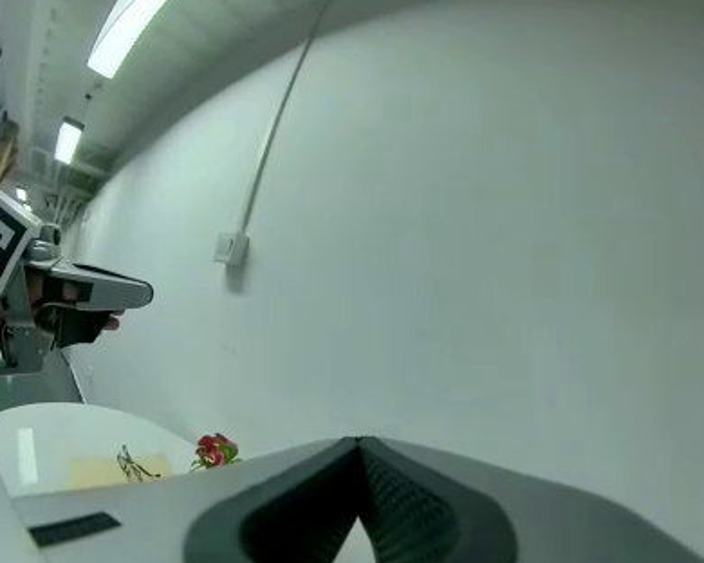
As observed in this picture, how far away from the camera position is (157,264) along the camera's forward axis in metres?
1.043

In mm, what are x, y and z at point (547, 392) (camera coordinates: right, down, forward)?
(292, 162, 332)

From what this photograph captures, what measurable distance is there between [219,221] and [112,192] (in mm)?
2335

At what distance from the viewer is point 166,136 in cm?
145.9

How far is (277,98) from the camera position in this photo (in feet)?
2.801

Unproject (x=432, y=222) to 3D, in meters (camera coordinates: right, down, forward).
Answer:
(0.147, -0.109, 0.484)

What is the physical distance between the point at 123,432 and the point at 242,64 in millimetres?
1629

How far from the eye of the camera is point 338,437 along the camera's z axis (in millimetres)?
470

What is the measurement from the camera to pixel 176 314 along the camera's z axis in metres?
0.869

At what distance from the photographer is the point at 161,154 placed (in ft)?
4.647

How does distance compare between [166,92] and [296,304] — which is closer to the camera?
[296,304]

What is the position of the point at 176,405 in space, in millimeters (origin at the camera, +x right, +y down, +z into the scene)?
(-597, 408, 771)

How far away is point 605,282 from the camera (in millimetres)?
324

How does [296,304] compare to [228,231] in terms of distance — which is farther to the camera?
[228,231]

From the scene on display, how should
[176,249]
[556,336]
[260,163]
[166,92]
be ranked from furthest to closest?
[166,92]
[176,249]
[260,163]
[556,336]

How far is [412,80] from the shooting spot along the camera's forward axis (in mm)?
585

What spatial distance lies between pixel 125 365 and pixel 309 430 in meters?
1.183

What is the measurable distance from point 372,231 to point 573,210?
0.364 metres

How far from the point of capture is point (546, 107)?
41.8 centimetres

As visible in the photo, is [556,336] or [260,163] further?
[260,163]

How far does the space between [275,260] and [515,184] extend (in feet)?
1.784

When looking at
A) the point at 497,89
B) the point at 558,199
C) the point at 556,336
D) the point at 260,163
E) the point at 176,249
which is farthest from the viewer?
the point at 176,249

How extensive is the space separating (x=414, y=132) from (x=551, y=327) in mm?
469
